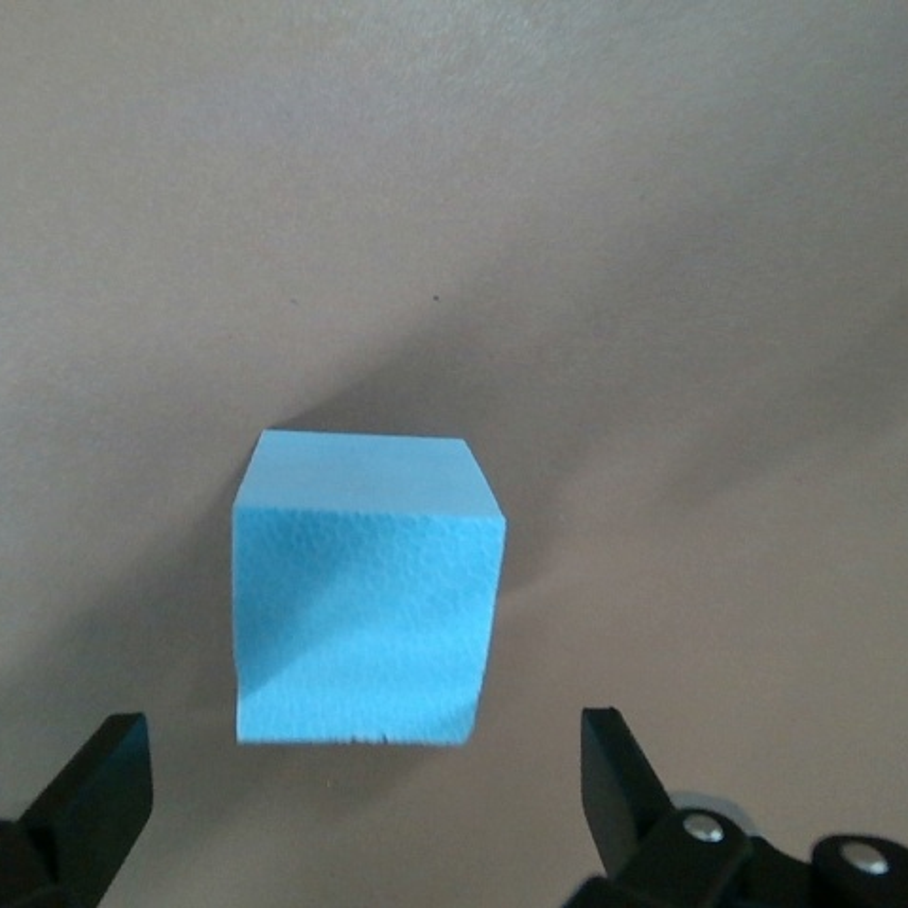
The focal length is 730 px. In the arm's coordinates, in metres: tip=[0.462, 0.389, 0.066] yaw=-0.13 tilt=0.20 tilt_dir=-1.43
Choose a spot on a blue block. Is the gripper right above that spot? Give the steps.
Blue block: at (367, 591)
Spot straight below the gripper: (366, 714)
Error right in the picture ≈ 0.001 m
Error up in the picture ≈ 0.031 m
Picture right, in the arm's axes = (cos(yaw), sin(yaw)) = (cos(-0.13), sin(-0.13)) = (0.992, -0.130)
Picture up, in the arm's axes = (-sin(yaw), cos(yaw)) = (0.130, 0.992)
Move = error right · picture right + error up · picture up = 0.001 · (0.992, -0.130) + 0.031 · (0.130, 0.992) = (0.005, 0.031) m
New position = tip + move = (0.462, 0.389) + (0.005, 0.031) = (0.467, 0.420) m
Distance to move = √(0.005² + 0.031²) = 0.031 m
Lined up (within 0.02 m)? 0.031 ≥ 0.02, so no
